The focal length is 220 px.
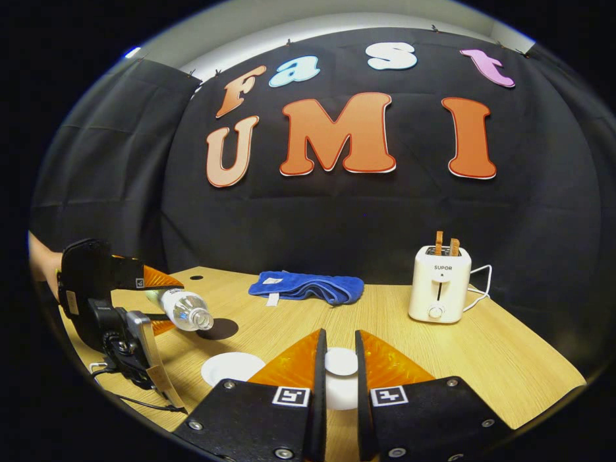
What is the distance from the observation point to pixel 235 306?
1.645 feet

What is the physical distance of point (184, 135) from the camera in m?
0.899

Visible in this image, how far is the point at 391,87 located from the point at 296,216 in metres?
0.567

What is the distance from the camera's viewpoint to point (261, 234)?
0.730m

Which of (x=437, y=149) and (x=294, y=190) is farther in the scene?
(x=294, y=190)

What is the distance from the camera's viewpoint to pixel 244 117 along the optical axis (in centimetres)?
72.0

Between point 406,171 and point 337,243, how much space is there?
1.020 feet

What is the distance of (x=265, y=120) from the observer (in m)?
0.675

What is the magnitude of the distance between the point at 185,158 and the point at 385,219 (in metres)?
0.991

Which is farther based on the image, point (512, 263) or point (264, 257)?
point (264, 257)

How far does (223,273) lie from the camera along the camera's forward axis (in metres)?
0.791

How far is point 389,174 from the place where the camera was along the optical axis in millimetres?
519

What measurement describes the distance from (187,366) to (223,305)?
274 millimetres

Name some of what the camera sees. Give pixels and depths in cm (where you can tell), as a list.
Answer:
- lid [341, 362]
- toaster [440, 285]: 31.4 cm

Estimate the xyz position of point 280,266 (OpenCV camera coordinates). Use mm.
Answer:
(-96, 140, 722)

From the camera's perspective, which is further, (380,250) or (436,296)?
(380,250)

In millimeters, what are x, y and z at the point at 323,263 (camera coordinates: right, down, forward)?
(47, 119, 661)

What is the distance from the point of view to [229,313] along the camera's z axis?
0.458 m
